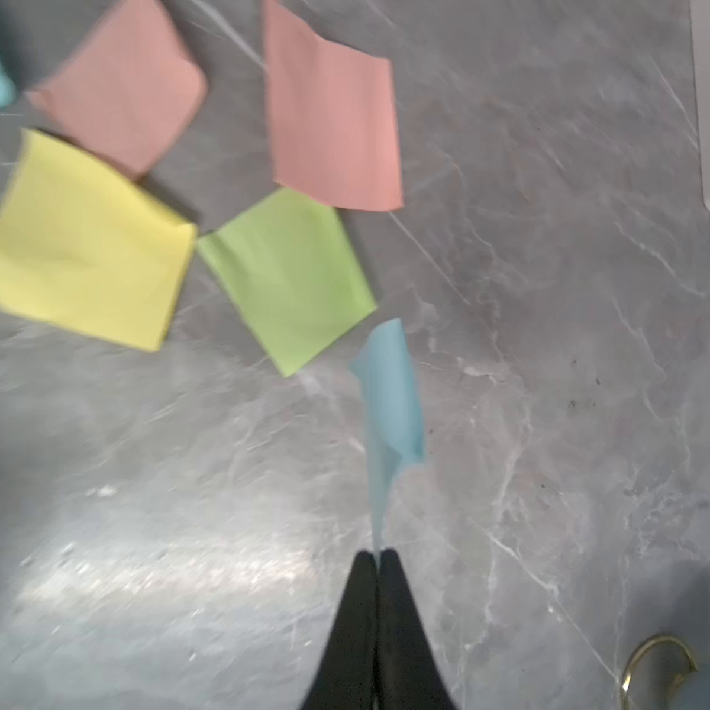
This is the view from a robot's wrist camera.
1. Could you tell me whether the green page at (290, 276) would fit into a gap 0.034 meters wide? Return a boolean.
false
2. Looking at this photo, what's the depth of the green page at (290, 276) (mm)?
201 millimeters
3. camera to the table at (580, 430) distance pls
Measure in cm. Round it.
25 centimeters
